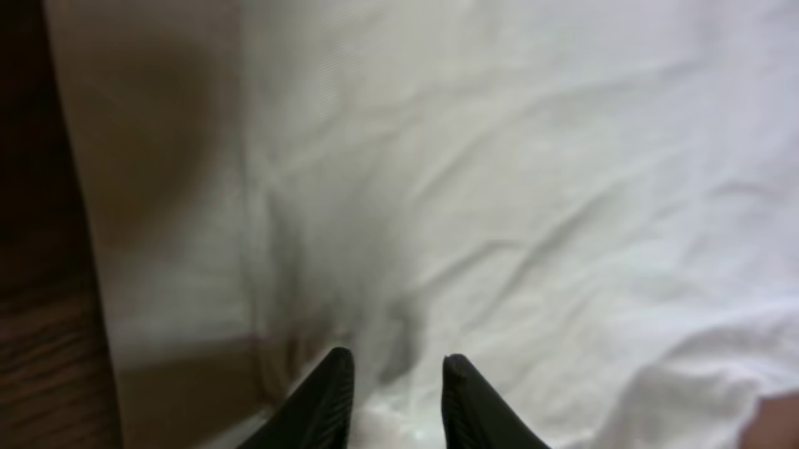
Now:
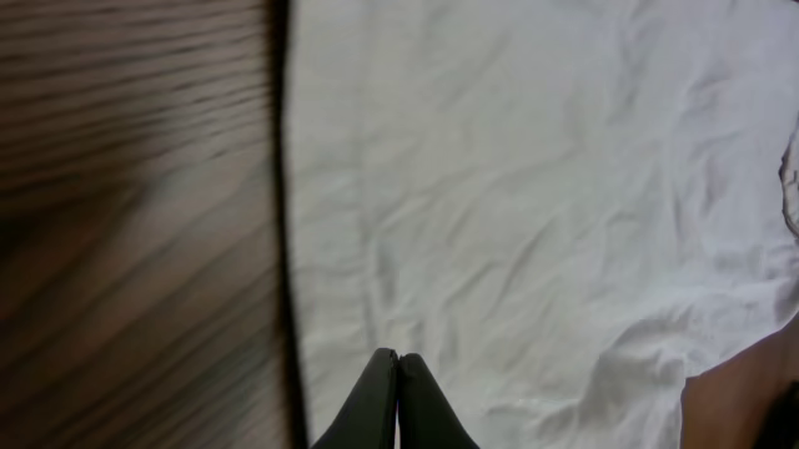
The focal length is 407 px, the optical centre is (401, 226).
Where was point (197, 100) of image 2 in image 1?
out of view
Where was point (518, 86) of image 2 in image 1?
out of view
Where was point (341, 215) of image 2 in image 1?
[497, 76]
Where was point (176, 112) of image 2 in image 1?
out of view
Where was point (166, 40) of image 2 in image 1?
out of view
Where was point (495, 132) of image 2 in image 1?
[710, 23]
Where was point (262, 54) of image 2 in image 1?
out of view
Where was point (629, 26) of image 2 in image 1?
out of view
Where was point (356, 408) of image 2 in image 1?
on the gripper
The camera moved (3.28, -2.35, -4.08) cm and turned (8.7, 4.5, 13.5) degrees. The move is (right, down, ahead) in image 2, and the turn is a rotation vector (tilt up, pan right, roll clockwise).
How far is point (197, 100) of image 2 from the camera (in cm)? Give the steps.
Same point in image 1: out of view, so can't triangulate
Depth by eye ≈ 12.8 cm
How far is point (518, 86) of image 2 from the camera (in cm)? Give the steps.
Same point in image 1: out of view, so can't triangulate
Depth by eye ≈ 20.1 cm
